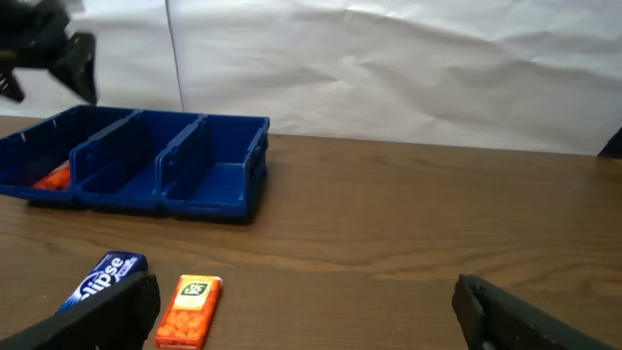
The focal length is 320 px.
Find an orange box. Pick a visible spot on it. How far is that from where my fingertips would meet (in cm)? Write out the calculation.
Where the fingertips would meet: at (310, 276), depth ~ 9.9 cm
Orange box: at (185, 325), depth ~ 25.0 cm
Ahead = object depth - fingertip depth = 25.0 - 9.9 = 15.1 cm
Right of the fingertips ~ -9.8 cm
Down from the fingertips ~ 8.6 cm
Distance = sqrt(ahead**2 + right**2 + down**2) = sqrt(15.1**2 + (-9.8)**2 + 8.6**2) = 20.0 cm
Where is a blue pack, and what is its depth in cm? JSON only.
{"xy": [120, 263], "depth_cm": 28.6}
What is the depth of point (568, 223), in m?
0.418
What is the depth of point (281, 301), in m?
0.291
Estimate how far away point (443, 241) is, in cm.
37.5
